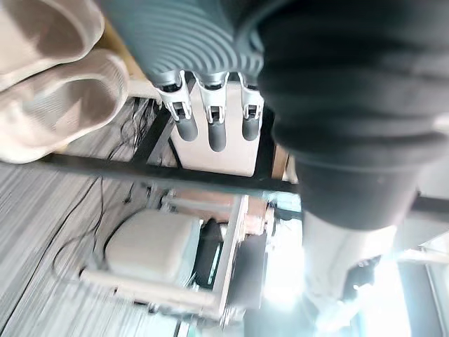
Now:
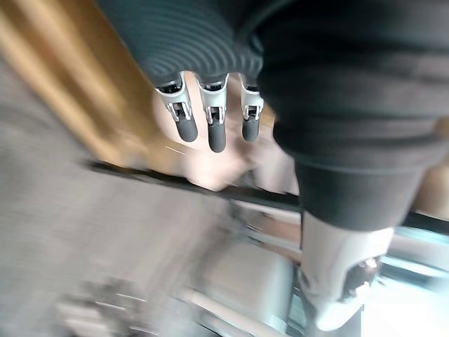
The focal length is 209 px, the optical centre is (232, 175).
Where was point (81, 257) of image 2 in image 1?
out of view
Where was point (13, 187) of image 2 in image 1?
out of view
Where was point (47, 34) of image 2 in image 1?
out of view
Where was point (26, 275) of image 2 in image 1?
out of view
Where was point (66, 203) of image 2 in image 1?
out of view
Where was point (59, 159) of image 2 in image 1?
out of view
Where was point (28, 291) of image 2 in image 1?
out of view
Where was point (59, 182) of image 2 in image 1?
out of view
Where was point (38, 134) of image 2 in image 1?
out of view
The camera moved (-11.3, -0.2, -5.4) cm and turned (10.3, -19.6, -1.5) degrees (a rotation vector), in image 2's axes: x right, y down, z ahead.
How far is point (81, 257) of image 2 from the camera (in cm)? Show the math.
Same point in image 1: out of view, so can't triangulate
Depth ≈ 63.2 cm
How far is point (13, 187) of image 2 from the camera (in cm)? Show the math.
Same point in image 1: out of view, so can't triangulate
Depth ≈ 47.9 cm
